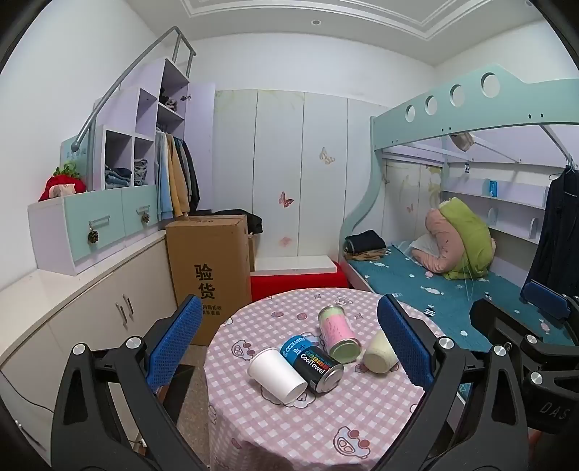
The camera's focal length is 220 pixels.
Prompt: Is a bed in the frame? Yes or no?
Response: yes

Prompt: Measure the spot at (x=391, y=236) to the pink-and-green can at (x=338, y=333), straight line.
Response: roughly 183.4 cm

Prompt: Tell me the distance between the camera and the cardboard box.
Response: roughly 117.0 cm

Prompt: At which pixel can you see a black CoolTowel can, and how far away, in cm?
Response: (x=313, y=364), 31.8 cm

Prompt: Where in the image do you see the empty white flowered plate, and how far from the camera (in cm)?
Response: not found

